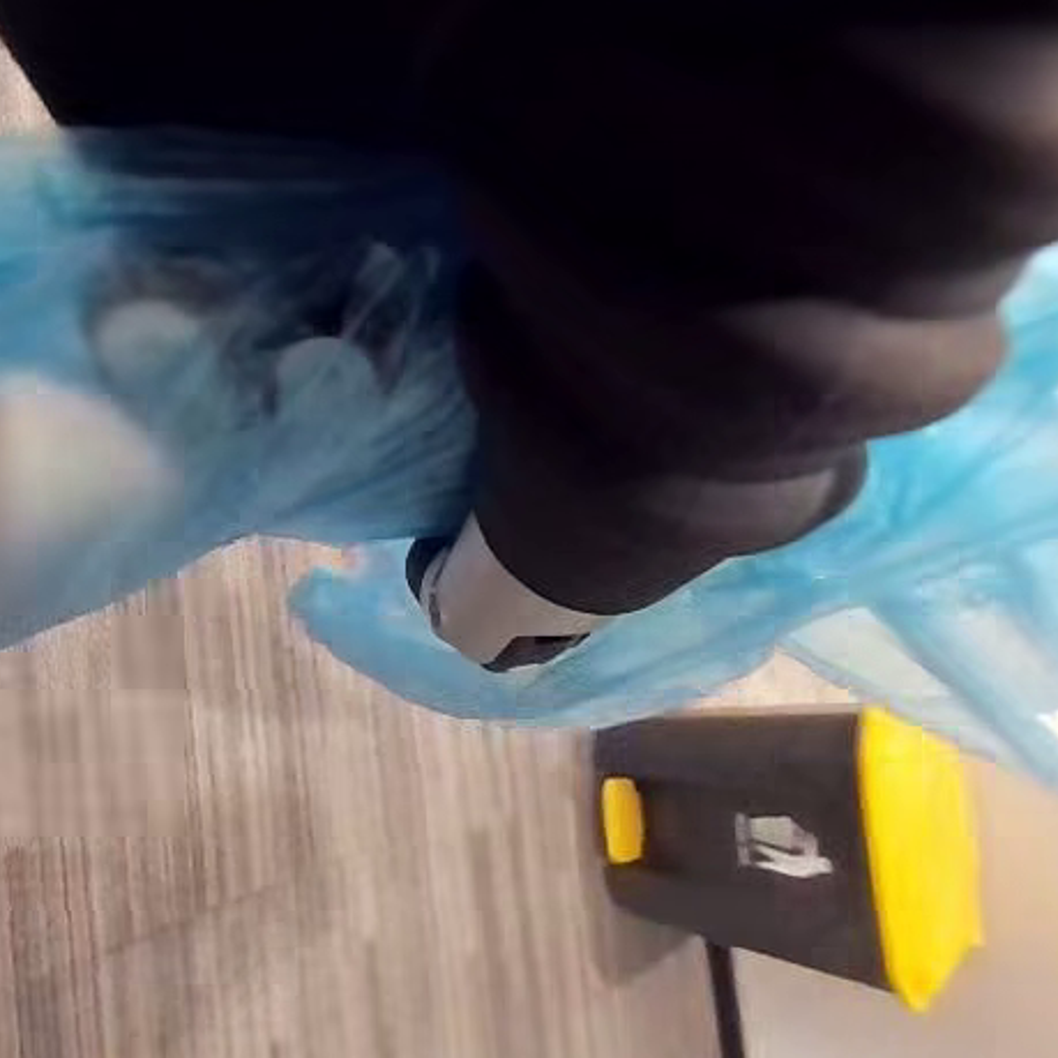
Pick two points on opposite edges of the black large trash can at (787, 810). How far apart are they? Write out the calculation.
Actual span ≈ 32.6 cm
Opposite edges: (787, 713), (787, 960)
Apparent span = 960 − 713 = 247 px
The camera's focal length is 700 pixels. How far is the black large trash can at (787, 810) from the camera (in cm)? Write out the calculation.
Distance = focal length × actual span / apparent span = 700 × 32.6 / 247 = 92.4 cm
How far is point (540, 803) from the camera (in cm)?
104.7
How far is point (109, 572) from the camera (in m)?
0.101
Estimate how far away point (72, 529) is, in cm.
9.3
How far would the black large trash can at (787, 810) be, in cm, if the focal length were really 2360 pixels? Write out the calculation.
Distance = focal length × actual span / apparent span = 2360 × 32.6 / 247 = 311.5 cm
